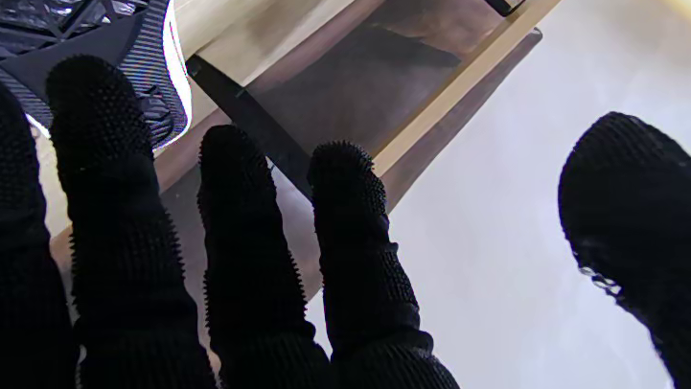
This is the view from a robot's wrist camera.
Operator: Estimate the distance that separates the spot at pixel (283, 114) and the spot at pixel (361, 110). Give it in millimeters.
Robot: about 95 mm
Operator: Could you figure out which of the spot at pixel (283, 114) and the spot at pixel (67, 88) is farther away?
Robot: the spot at pixel (283, 114)
Operator: How far back from the lens is the spot at pixel (12, 47) (millimeters)?
Robot: about 131 mm
Operator: Can you measure the spot at pixel (84, 32) to the spot at pixel (12, 47) (millimeters)?
Robot: about 21 mm
Operator: Does the spot at pixel (84, 32) appear deeper in the image than the spot at pixel (429, 62)?
Robot: nope
Operator: Can you tell me which is farther away, the spot at pixel (361, 110) or the spot at pixel (85, 135)?
Robot: the spot at pixel (361, 110)
